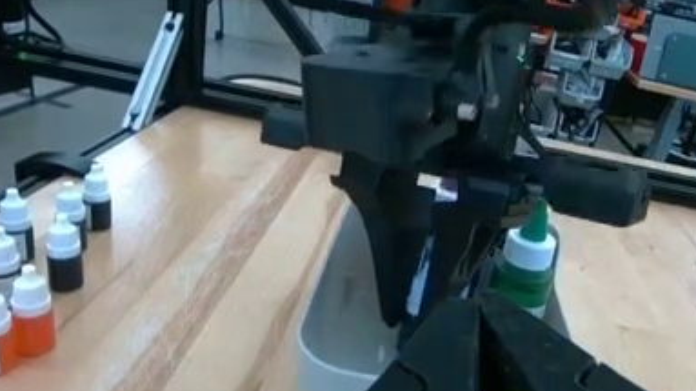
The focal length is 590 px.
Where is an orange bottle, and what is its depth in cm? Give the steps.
Position in the image: (33, 310)
Edge pixels: (27, 266), (38, 356)
Size in the image = sqrt((38 - 27)^2 + (356 - 266)^2) = 91 px
Physical size ≈ 4.9 cm
Depth = focal length * physical size / size in the image = 590 * 4.9 / 91 = 31.8 cm
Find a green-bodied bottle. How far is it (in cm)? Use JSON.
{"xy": [526, 262], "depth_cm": 31.8}
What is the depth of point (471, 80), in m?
0.21
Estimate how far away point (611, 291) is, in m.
0.49
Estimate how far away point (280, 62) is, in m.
3.43
